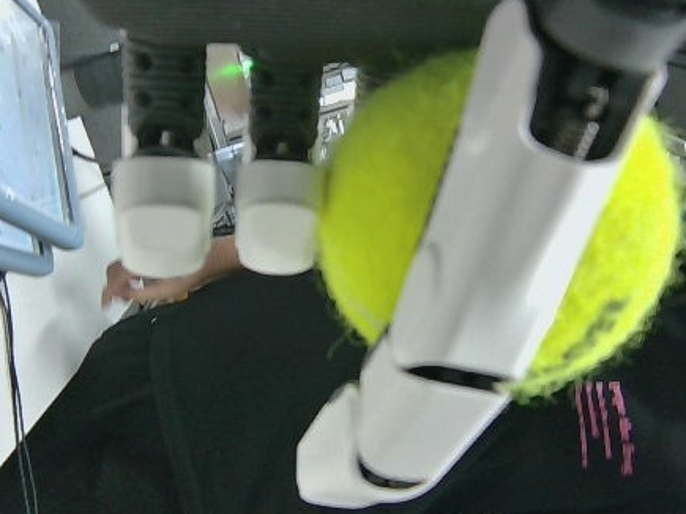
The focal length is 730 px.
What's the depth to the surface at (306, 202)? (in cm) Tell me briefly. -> Along the camera's viewing axis, the surface at (306, 202) is 13.8 centimetres out.
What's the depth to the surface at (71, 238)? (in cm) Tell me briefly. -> Along the camera's viewing axis, the surface at (71, 238) is 76.5 centimetres out.
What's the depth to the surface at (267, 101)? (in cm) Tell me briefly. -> Along the camera's viewing axis, the surface at (267, 101) is 14.9 centimetres out.
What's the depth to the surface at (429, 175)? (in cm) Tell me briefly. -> Along the camera's viewing axis, the surface at (429, 175) is 10.6 centimetres out.
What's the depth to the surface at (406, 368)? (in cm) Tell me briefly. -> Along the camera's viewing axis, the surface at (406, 368) is 9.9 centimetres out.
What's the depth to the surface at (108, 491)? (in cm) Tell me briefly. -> Along the camera's viewing axis, the surface at (108, 491) is 86.1 centimetres out.
